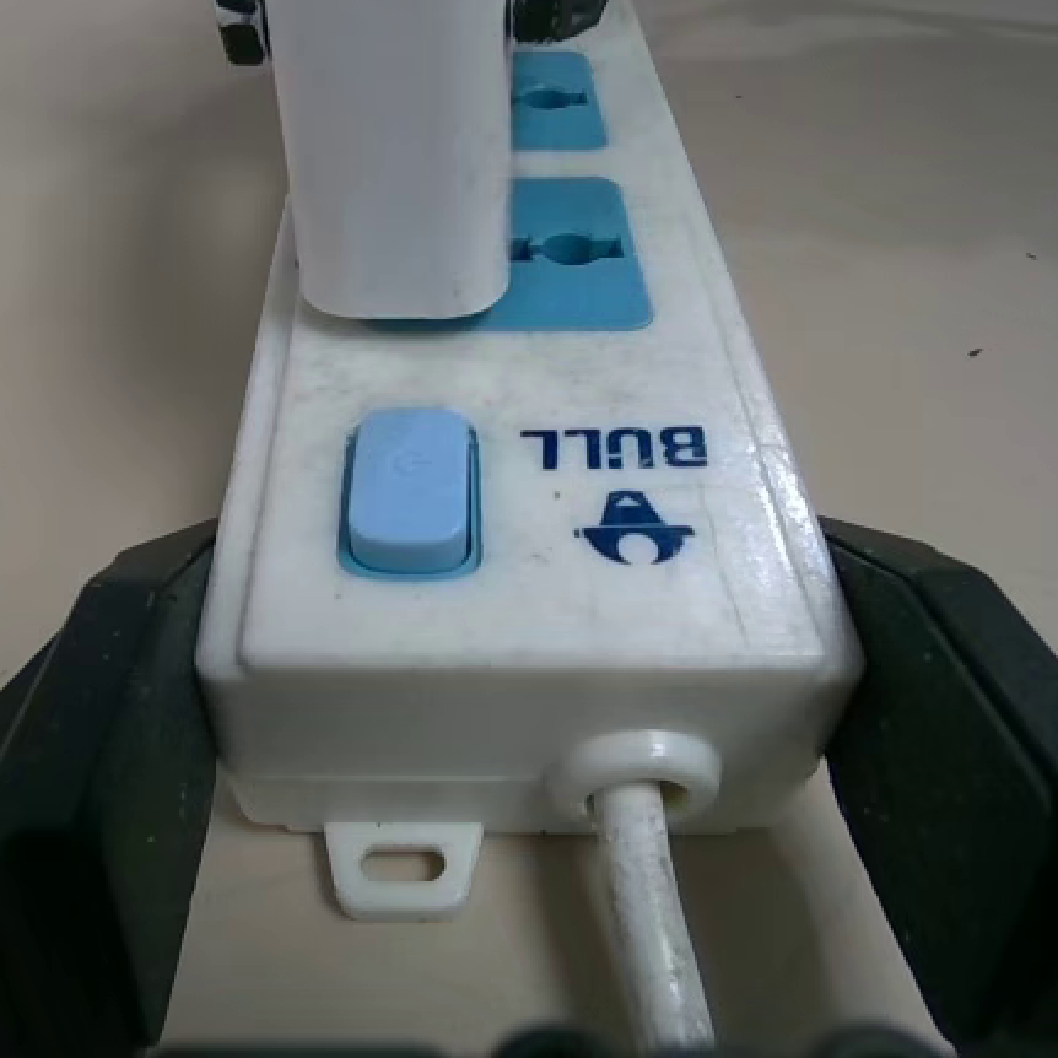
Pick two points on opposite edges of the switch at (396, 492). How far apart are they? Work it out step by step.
Actual span ≈ 1.1 cm
Opposite edges: (349, 492), (474, 492)
Apparent span = 474 − 349 = 125 px
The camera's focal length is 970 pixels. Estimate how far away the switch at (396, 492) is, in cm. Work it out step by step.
Depth = focal length × actual span / apparent span = 970 × 1.1 / 125 = 8.5 cm
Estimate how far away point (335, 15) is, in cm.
7.9
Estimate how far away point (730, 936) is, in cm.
9.4
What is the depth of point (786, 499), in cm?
9.2
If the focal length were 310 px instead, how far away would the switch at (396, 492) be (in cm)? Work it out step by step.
Depth = focal length × actual span / apparent span = 310 × 1.1 / 125 = 2.7 cm
